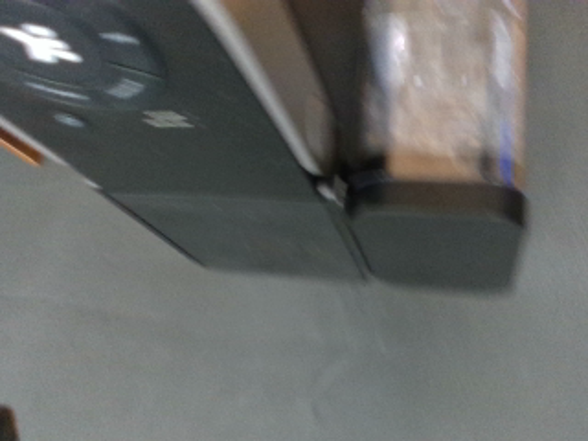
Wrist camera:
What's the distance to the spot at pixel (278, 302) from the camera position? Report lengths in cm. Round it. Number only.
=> 46
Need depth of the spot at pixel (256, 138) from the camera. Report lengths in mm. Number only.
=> 196
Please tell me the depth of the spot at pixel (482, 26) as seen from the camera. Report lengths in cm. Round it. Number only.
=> 27
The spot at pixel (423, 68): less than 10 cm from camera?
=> nope
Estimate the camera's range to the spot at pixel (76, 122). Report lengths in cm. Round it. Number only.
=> 20
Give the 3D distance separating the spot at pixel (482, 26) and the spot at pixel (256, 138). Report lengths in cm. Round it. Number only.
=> 14
